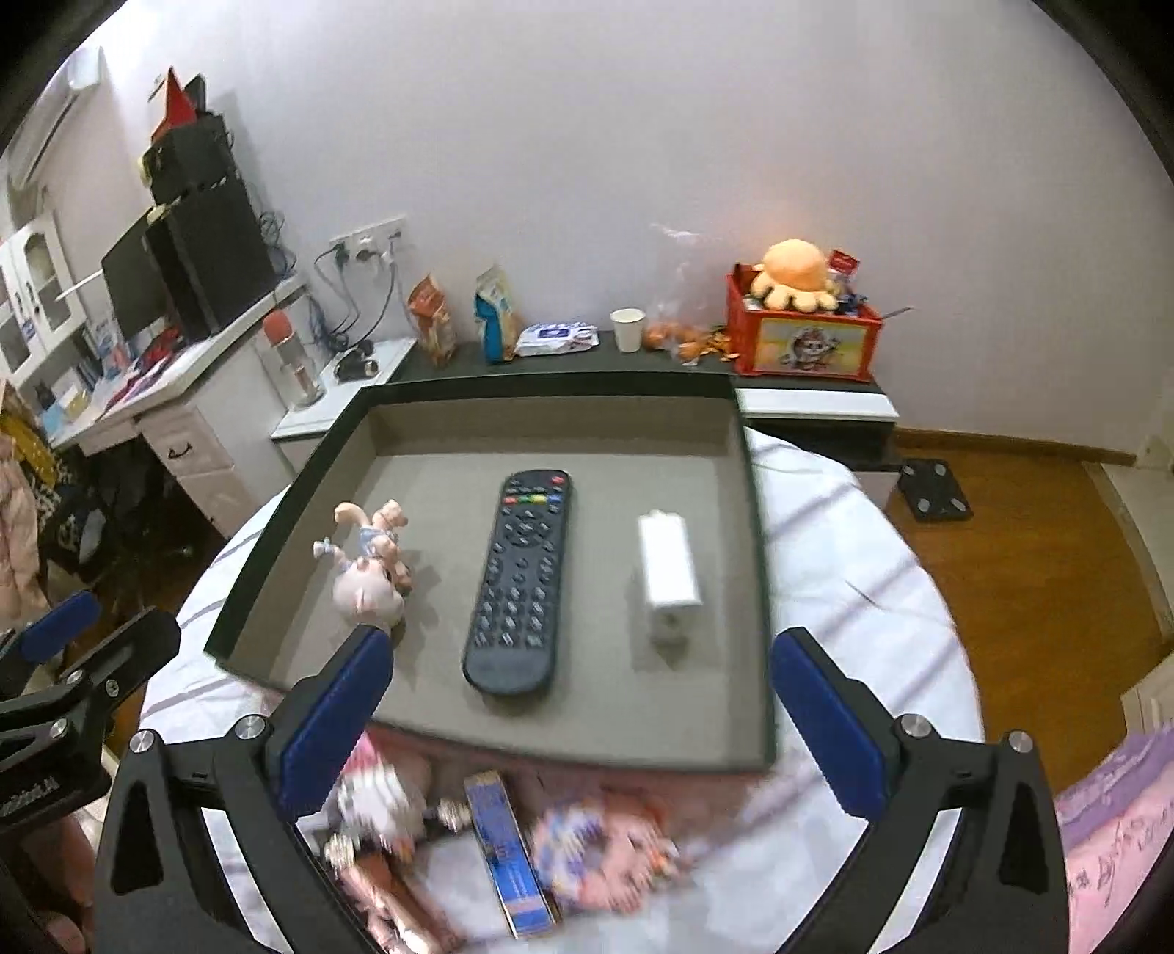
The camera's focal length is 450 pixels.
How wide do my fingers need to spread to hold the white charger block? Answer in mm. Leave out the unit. 23
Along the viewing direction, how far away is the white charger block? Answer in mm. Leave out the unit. 196
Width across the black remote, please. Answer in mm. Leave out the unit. 42
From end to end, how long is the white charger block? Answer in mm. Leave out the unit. 67
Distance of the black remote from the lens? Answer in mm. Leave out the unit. 217
